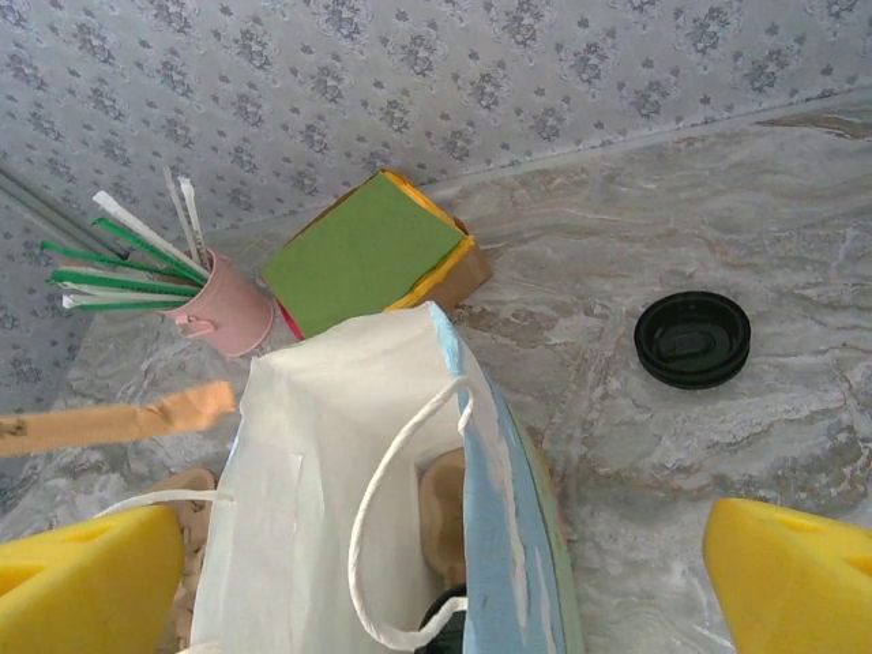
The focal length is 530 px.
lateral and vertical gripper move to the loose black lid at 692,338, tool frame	0.223 m to the right, 0.134 m down
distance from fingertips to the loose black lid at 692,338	0.432 m
